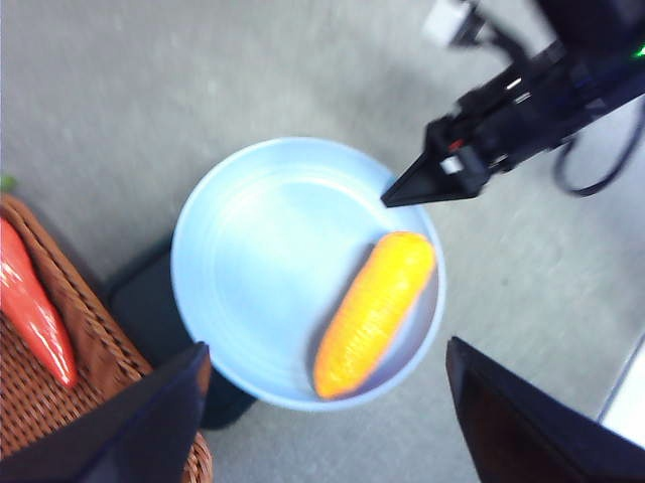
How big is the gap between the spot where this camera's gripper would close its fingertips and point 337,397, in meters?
0.24

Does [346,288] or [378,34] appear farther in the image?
[378,34]

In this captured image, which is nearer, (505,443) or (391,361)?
(505,443)

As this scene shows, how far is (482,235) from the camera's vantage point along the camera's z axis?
0.48 meters

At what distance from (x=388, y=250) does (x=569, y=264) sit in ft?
0.74

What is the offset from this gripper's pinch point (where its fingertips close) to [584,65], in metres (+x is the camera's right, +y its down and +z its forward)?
(0.154, -0.138, 0.158)

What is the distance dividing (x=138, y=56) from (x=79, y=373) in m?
0.37

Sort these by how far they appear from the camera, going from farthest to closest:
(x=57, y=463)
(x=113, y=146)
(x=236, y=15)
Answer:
(x=236, y=15) > (x=113, y=146) > (x=57, y=463)

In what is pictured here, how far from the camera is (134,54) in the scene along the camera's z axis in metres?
0.55

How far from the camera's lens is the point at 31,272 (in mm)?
352

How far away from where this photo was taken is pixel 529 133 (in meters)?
0.32

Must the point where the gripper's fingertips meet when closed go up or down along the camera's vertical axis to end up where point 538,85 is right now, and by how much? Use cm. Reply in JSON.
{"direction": "up", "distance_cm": 13.4}

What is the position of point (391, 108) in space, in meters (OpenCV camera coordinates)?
(0.075, -0.163, 0.556)

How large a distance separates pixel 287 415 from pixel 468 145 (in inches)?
10.04

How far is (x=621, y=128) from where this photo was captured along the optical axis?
578 millimetres

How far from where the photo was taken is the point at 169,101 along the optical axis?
520 millimetres

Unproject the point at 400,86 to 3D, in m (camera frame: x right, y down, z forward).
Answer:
(0.088, -0.196, 0.574)

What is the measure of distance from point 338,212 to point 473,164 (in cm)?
14.5

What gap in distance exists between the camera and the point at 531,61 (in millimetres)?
310

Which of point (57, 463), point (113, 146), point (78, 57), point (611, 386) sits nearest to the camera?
point (57, 463)

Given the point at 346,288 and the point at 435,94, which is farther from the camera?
the point at 435,94

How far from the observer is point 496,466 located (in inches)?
3.75

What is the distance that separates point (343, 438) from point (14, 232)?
0.995ft

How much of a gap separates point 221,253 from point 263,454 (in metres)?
0.17

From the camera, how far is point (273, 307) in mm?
387

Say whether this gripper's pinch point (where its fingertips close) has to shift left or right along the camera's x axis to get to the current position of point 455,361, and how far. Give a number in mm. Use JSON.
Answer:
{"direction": "right", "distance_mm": 30}

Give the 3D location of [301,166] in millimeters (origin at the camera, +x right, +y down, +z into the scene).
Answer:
(-28, -74, 450)
